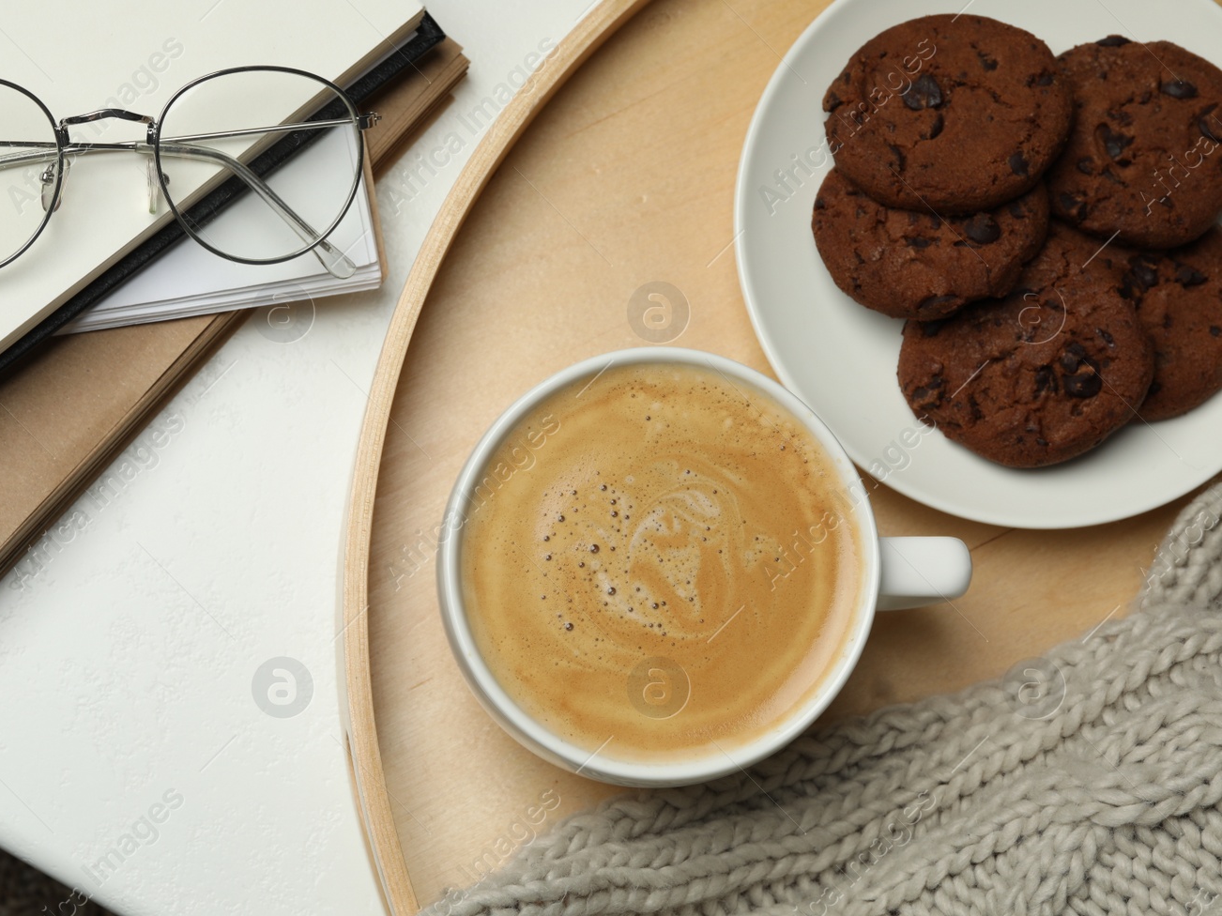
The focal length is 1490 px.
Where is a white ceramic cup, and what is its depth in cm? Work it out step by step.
Position in the image: (877, 577)
Endpoints: (440, 613), (967, 558)
Size in the image = √((967 − 440)² + (613 − 558)²) = 530 px
Physical size ≈ 11.7 cm
Depth = focal length × physical size / size in the image = 1490 × 11.7 / 530 = 32.9 cm
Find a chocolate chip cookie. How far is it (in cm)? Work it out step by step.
Position in the image: (949, 113)
Endpoints: (826, 128), (1069, 98)
Size in the image = √((1069 − 826)² + (128 − 98)²) = 245 px
Physical size ≈ 5.8 cm
Depth = focal length × physical size / size in the image = 1490 × 5.8 / 245 = 35.3 cm
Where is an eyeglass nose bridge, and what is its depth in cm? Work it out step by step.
Position in the image: (108, 114)
Endpoints: (60, 122), (153, 120)
Size in the image = √((153 − 60)² + (122 − 120)²) = 93 px
Physical size ≈ 2.4 cm
Depth = focal length × physical size / size in the image = 1490 × 2.4 / 93 = 38.5 cm
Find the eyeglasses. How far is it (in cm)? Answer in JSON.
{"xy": [21, 160], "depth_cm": 37.7}
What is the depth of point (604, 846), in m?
0.353
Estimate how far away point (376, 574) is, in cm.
37.0
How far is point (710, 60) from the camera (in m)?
0.387
